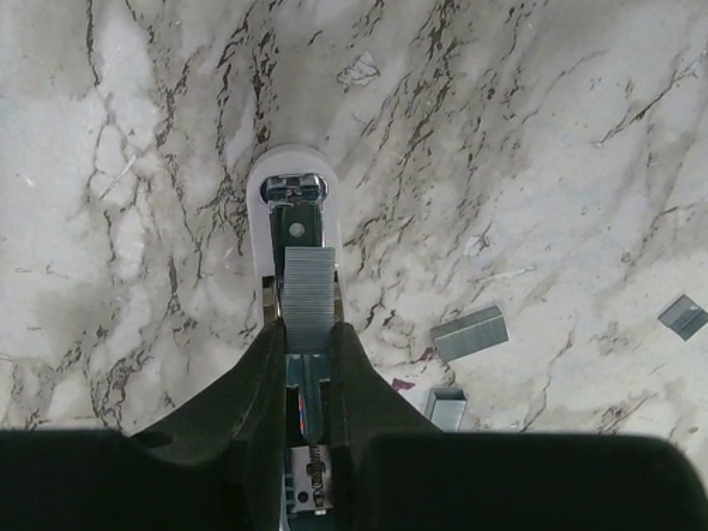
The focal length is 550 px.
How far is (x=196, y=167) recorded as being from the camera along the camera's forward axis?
15.9cm

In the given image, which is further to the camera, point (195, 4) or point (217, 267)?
point (217, 267)

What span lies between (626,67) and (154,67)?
13.4cm

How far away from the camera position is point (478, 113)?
0.163 meters

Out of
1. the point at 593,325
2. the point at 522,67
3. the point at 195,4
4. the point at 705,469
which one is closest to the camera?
the point at 195,4

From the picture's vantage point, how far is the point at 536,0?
0.150 metres

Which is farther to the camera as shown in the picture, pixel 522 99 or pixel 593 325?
pixel 593 325

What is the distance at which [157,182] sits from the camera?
159 mm

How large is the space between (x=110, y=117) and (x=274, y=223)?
2.12 inches

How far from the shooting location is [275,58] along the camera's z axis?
5.82 inches

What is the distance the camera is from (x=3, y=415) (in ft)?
0.629

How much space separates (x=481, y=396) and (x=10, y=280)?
6.77 inches

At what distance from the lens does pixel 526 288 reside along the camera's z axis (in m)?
0.197

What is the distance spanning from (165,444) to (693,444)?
0.862 ft

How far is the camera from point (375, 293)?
0.620 ft

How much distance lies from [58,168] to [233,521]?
0.410 ft

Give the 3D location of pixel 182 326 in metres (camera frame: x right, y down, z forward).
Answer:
(-0.058, 0.021, 0.184)

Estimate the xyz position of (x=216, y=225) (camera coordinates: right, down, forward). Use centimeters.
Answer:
(-4.2, -1.2, 16.8)

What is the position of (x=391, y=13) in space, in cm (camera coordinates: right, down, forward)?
(1.0, -6.7, 14.7)

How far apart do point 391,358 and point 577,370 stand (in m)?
0.077

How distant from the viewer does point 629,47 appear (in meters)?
0.160

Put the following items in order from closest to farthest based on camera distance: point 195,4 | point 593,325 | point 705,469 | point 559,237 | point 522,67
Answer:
point 195,4
point 522,67
point 559,237
point 593,325
point 705,469

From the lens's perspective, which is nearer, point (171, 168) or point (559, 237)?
point (171, 168)
